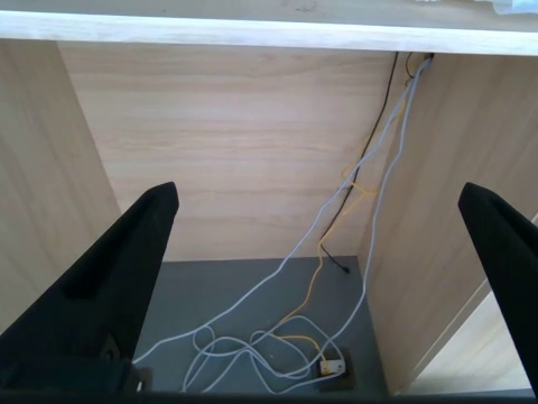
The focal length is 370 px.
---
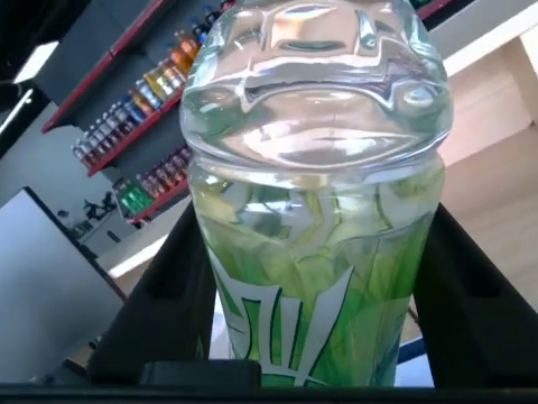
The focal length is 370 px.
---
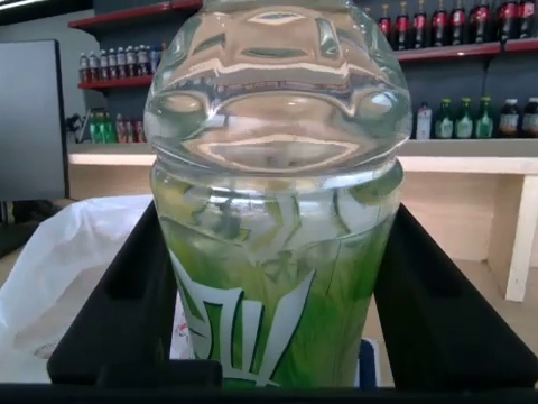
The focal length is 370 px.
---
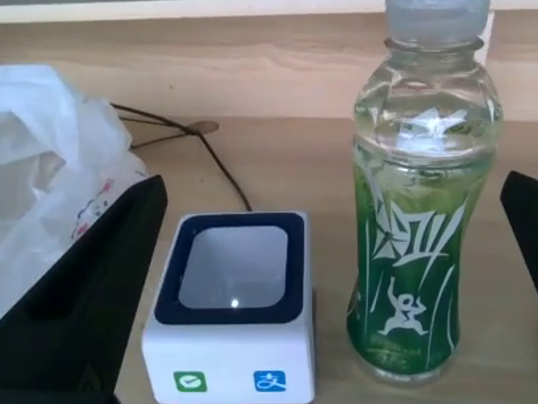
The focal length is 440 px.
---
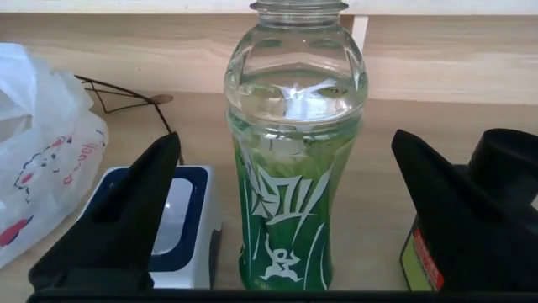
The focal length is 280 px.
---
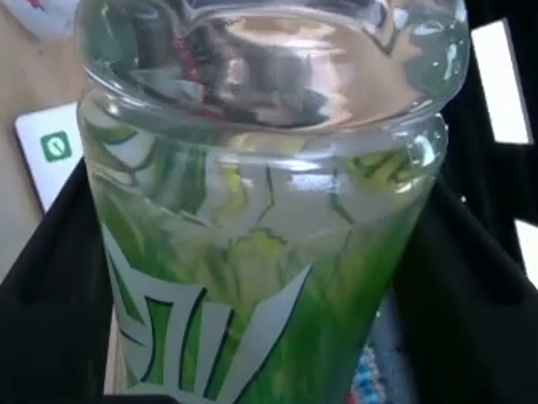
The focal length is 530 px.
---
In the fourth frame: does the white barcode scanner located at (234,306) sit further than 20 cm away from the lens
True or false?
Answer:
true
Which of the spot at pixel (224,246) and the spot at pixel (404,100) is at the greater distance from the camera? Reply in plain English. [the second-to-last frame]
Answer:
Of the spot at pixel (224,246) and the spot at pixel (404,100), the one farther from the camera is the spot at pixel (404,100).
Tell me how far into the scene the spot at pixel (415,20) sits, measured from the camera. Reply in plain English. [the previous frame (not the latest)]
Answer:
The distance between the lens and the spot at pixel (415,20) is 43.4 cm.
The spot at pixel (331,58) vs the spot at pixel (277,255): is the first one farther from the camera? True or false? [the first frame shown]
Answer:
false
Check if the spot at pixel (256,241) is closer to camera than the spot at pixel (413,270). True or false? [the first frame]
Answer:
false
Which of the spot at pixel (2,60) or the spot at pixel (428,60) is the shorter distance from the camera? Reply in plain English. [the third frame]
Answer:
Checking the spot at pixel (2,60) against the spot at pixel (428,60), the one with less depth is the spot at pixel (2,60).
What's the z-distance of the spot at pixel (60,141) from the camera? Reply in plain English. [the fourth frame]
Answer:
In camera coordinates, the spot at pixel (60,141) has a depth of 48.1 cm.
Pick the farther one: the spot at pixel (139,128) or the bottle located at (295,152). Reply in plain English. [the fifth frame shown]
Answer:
Comparing the bottle located at (295,152) and the spot at pixel (139,128), the more distant object is the spot at pixel (139,128).
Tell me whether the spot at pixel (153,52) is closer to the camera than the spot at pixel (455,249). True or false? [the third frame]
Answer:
false
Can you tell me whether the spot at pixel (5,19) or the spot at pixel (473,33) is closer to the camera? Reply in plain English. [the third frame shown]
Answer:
In the comparison between the spot at pixel (5,19) and the spot at pixel (473,33), the closer to the camera is the spot at pixel (473,33).
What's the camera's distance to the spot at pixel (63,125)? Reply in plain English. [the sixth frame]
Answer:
The spot at pixel (63,125) appears at a camera distance of 32.8 cm.
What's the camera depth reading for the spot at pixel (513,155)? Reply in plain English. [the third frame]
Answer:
The spot at pixel (513,155) is at a depth of 45.4 cm.
